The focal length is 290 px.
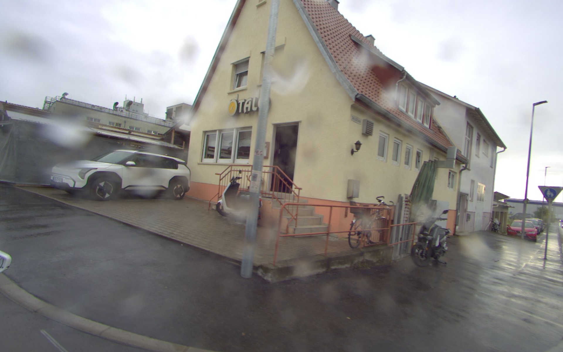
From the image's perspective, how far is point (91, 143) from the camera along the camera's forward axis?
1079cm

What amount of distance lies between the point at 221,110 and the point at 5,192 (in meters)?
7.34

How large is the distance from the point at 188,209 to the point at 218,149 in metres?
3.69

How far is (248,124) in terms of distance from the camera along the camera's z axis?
409 inches

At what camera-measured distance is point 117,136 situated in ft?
38.1

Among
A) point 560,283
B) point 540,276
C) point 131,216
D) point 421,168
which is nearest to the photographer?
point 131,216

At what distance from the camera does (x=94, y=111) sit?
232 feet

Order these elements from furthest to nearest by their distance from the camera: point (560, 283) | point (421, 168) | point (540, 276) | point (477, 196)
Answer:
point (477, 196), point (421, 168), point (540, 276), point (560, 283)

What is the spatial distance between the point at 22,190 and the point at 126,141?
369 cm

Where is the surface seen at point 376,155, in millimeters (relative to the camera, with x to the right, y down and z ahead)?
(2772, -797, 8596)

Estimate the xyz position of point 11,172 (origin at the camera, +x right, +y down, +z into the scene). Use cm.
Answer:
(-886, -37, 946)

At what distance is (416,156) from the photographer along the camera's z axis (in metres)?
11.0

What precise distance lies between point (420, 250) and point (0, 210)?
31.2 ft

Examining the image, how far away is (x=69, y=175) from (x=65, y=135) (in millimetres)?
3247

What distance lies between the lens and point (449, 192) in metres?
14.6

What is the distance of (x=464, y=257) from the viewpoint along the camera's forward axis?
30.4 ft

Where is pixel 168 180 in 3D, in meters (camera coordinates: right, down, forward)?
(-4.05, -0.11, 10.29)

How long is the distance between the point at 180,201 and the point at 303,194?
15.8 feet

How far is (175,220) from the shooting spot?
682 cm

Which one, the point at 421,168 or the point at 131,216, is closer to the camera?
the point at 131,216

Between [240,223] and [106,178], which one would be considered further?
[106,178]

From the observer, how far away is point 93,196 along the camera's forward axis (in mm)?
8159

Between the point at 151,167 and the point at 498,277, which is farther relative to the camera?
the point at 151,167
